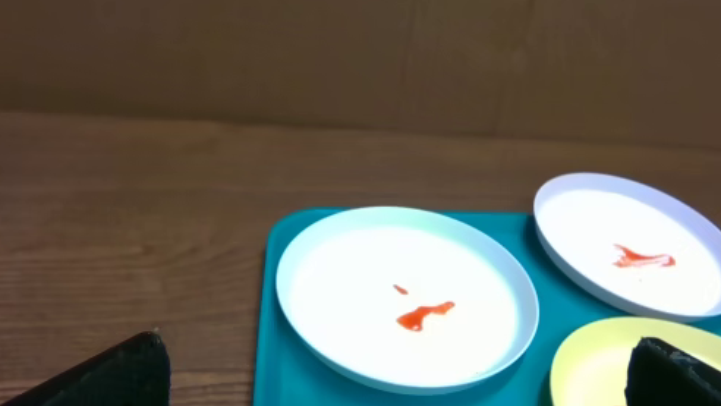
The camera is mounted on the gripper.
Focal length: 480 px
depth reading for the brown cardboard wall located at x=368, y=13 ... 21.5 inches
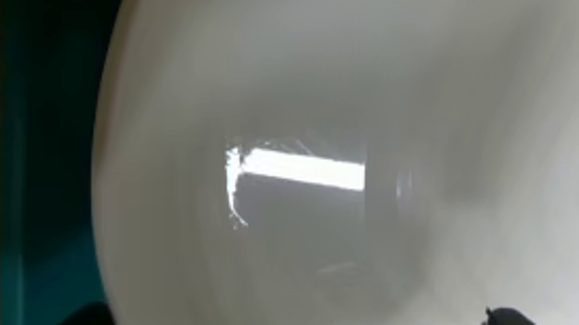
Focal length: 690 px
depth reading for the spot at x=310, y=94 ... 3.7 inches
